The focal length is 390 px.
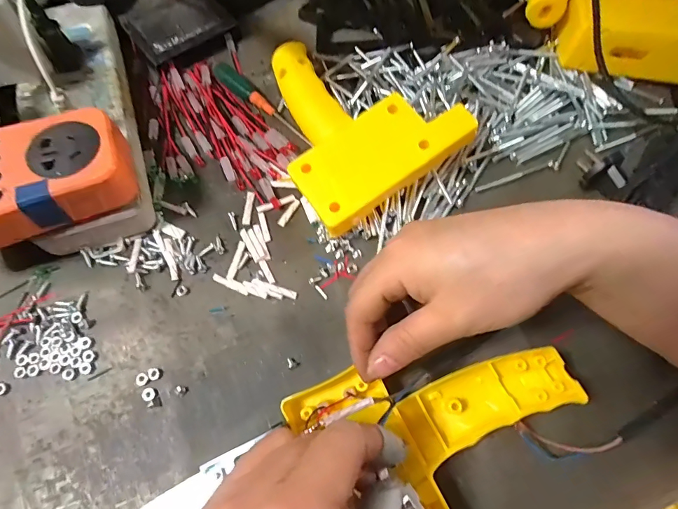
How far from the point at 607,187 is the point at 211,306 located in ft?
0.995

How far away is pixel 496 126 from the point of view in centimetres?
33.6

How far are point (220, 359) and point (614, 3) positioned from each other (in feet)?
1.445

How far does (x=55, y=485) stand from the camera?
0.731 feet

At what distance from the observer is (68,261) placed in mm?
276

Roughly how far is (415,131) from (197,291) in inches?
7.39

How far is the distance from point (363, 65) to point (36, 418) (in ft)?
1.143

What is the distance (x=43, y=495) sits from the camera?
0.221m

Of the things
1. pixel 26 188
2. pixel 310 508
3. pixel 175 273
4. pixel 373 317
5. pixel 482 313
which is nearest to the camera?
pixel 310 508

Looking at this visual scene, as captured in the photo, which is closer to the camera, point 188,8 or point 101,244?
point 101,244

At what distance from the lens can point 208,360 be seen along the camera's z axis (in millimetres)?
255

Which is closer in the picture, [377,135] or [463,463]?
[463,463]

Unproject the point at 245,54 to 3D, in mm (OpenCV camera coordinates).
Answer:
(-87, -186, 365)

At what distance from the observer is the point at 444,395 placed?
9.19 inches

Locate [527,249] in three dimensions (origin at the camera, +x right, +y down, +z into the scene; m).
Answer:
(0.076, -0.002, 0.158)

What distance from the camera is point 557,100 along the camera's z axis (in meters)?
0.345

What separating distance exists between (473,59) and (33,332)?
40.4 cm

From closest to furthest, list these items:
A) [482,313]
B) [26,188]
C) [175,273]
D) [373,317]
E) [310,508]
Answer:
[310,508], [482,313], [373,317], [26,188], [175,273]

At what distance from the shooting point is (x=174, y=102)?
1.089 feet

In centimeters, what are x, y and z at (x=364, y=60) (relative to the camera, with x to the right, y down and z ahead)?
(2.2, -16.9, 34.2)

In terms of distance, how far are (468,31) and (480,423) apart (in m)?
0.341

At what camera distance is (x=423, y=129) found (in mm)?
274

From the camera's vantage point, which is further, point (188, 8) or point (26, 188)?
point (188, 8)
